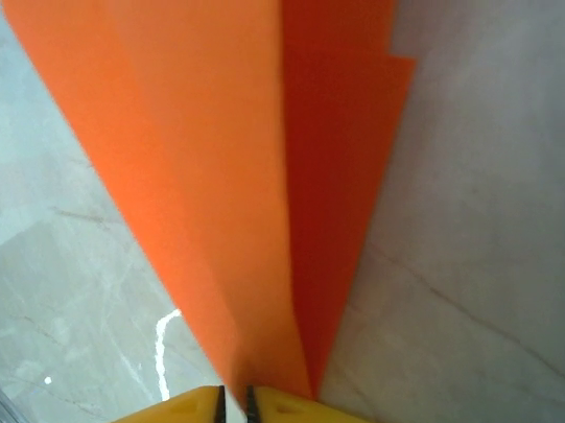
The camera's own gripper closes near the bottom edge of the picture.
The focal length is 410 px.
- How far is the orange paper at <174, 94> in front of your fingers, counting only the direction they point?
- 1.0 centimetres
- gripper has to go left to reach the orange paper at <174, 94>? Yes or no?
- yes
